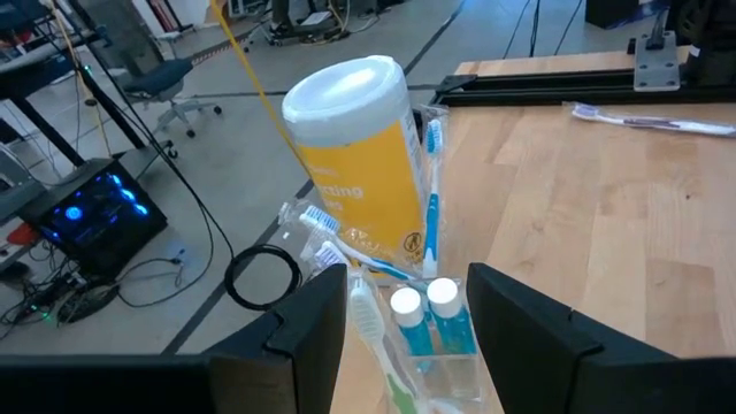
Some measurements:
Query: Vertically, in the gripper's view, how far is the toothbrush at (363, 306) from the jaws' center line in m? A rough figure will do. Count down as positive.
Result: 0.05
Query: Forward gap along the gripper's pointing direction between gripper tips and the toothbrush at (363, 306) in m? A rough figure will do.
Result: 0.05
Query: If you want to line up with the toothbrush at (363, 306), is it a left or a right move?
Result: left
